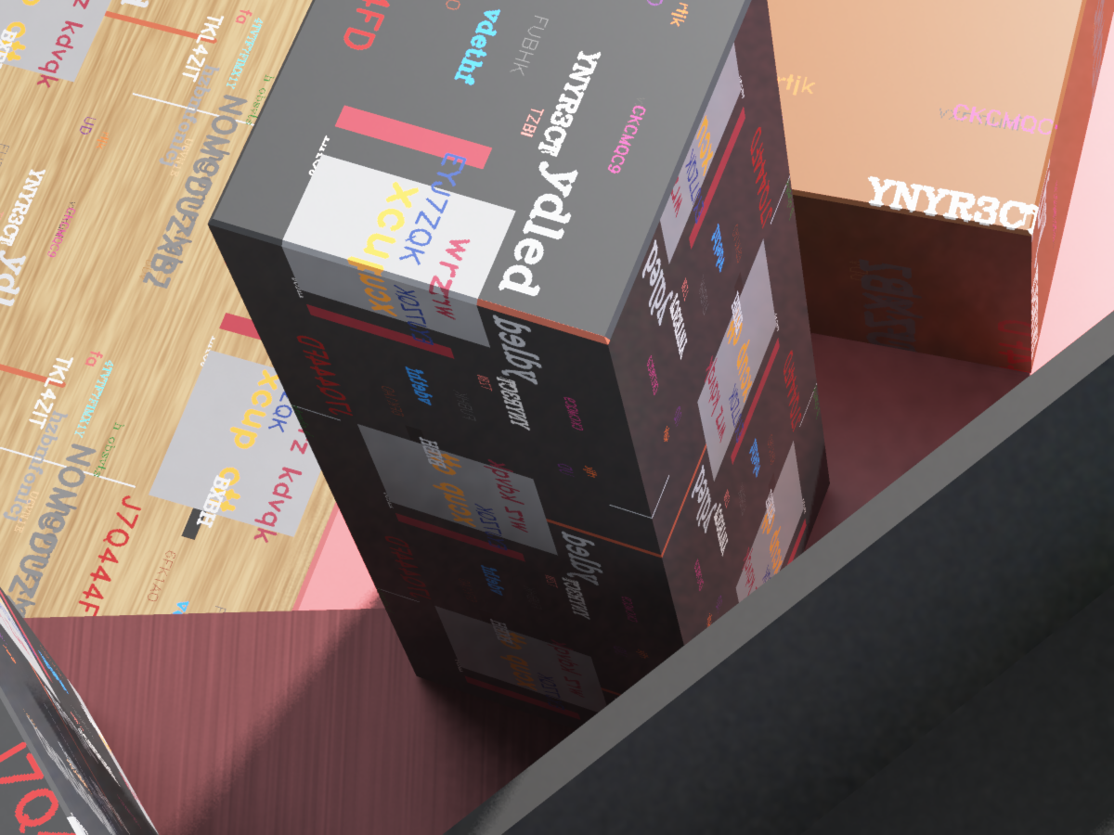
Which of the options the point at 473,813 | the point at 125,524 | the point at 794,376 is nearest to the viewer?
the point at 473,813

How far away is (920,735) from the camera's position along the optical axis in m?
0.711

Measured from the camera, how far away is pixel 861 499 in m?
0.741

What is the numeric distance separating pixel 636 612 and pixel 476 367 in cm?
9.7

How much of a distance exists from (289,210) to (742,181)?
8.2 cm

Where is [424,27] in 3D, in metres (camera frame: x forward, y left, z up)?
(0.556, 0.021, 0.063)

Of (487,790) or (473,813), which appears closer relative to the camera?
(473,813)

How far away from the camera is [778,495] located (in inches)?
27.22

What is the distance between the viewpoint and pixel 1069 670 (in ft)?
2.347

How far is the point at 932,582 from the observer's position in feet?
2.111

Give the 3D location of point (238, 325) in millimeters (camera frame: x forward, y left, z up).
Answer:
(1820, 167, 48)

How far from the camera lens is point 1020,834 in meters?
0.702

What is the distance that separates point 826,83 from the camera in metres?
0.708

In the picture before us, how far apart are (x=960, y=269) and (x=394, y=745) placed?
15.5 cm

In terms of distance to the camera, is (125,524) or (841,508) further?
(125,524)

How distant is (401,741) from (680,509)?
0.141m

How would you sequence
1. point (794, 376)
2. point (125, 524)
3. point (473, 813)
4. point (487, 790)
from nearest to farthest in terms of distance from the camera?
point (473, 813) < point (794, 376) < point (487, 790) < point (125, 524)

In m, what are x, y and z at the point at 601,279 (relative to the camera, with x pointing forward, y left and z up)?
(0.533, -0.007, 0.021)

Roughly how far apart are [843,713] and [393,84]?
0.586ft

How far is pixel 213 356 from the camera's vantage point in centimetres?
181.4

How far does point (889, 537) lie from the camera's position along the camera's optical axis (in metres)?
0.610

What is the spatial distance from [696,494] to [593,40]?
10.2 cm

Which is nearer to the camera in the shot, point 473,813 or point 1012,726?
point 473,813
